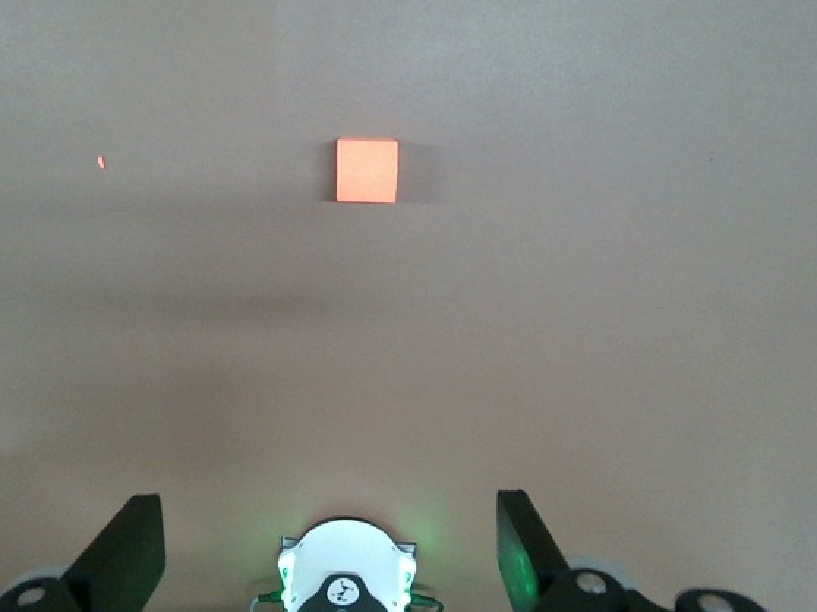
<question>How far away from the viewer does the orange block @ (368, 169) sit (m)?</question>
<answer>0.572</answer>
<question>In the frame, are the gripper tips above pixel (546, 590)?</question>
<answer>yes</answer>
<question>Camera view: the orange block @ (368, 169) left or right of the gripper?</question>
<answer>right</answer>
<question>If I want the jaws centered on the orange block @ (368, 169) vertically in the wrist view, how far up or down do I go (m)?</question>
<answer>0.137 up</answer>
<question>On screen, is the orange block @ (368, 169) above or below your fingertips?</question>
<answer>above</answer>
